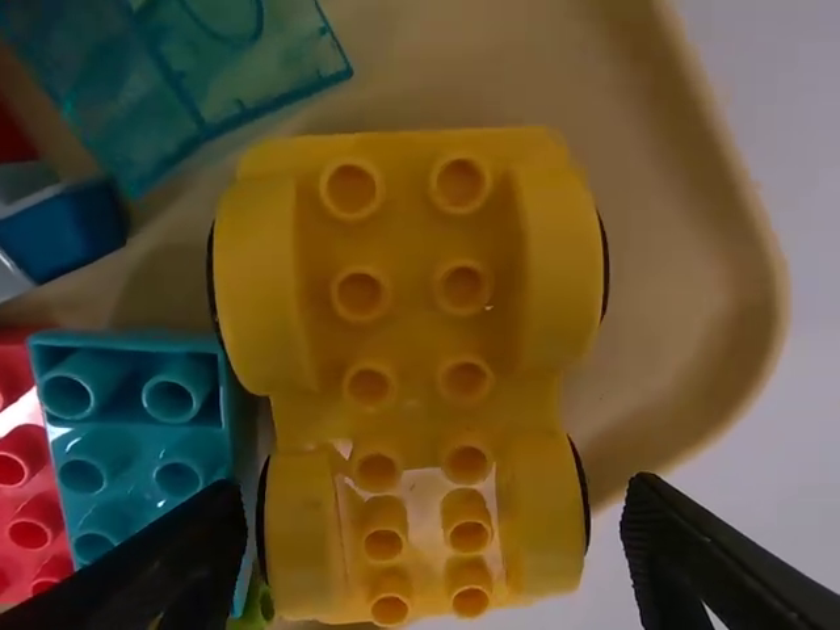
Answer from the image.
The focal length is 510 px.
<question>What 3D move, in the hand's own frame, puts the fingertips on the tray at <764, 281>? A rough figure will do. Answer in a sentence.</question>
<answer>You'd move 7 cm to the right, 4 cm up and 2 cm forward.</answer>
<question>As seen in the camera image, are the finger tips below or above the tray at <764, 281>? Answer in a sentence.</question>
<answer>The finger tips appear below the tray at <764, 281> in the camera image.</answer>
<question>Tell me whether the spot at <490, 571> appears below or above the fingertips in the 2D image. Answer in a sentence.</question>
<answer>In the 2D image, the spot at <490, 571> is below the fingertips.</answer>
